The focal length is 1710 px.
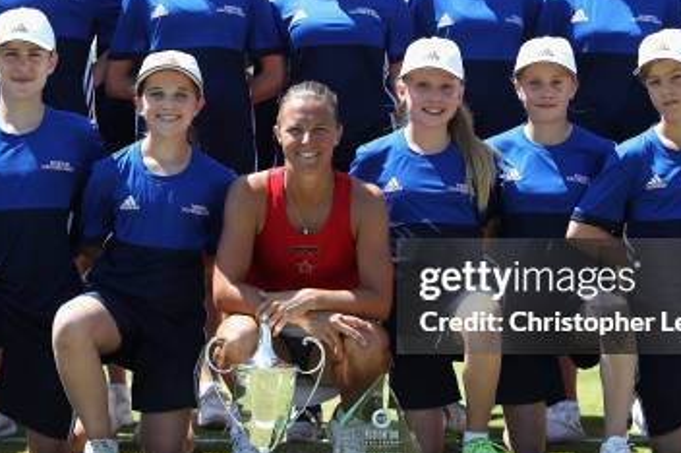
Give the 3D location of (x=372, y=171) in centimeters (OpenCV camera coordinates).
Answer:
(14, -25, 761)

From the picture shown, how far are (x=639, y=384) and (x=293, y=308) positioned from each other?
1.64 m

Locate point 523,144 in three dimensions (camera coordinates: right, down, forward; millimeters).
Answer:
(823, -370, 7718)

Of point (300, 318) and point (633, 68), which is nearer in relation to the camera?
point (300, 318)

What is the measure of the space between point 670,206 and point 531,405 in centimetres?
107

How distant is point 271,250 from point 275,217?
14 centimetres

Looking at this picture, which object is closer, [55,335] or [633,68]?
[55,335]

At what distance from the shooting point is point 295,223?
7221mm

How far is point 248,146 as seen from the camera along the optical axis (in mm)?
8442

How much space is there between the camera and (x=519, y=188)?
25.0 feet

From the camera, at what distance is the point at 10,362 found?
746 cm

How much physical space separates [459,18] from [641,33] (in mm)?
888

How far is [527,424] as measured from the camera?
25.0 ft

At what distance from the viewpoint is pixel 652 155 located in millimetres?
7514

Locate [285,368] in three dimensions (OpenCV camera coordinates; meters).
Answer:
(-0.21, 0.55, 6.63)

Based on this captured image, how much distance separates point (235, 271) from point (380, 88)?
1674 millimetres

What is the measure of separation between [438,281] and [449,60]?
38.0 inches

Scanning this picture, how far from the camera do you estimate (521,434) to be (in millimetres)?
7628

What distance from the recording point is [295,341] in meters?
7.00

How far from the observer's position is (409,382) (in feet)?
24.6

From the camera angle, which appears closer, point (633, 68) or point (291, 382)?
point (291, 382)
